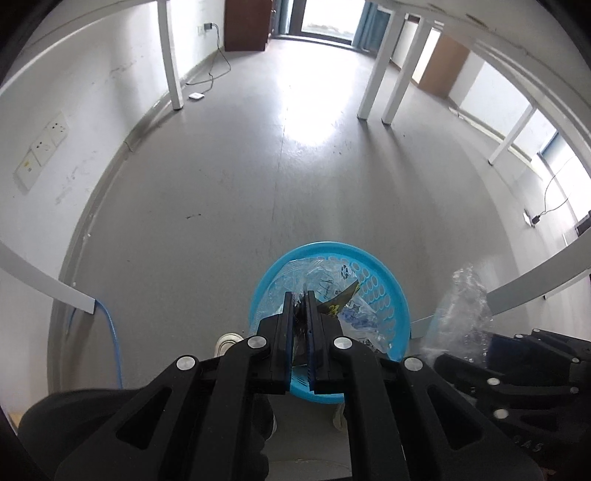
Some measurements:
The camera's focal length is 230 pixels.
**Question:** Checking: how far is the surface at x=187, y=330 from my camera right now in millimetres? Leave out the unit.
**Answer:** 499

**Question:** Give me the range from the camera to the surface at x=378, y=116. (Unit: millimetres) Leave out the unit.
**Answer:** 1084

**Question:** 2000 millimeters — is the surface at x=454, y=140 closer than that to the camera?
**Answer:** Yes

**Question:** What's the front-to-back distance from the surface at x=136, y=305 to the surface at x=462, y=163, relative to the camera in millimetres? Leave out the unit.
**Answer:** 542

**Question:** Estimate the real-world distance between the surface at x=136, y=305 and the surface at x=378, y=116. (Unit: millimetres) Leave out the unit.
**Answer:** 1403

**Question:** If I'm looking through this camera, how far away is the surface at x=449, y=275 in millimetres? Leave out the unit.
**Answer:** 674

**Question:** Checking: how far is the surface at x=273, y=329 from my camera right now in millimetres? Leave out the unit.
**Answer:** 89

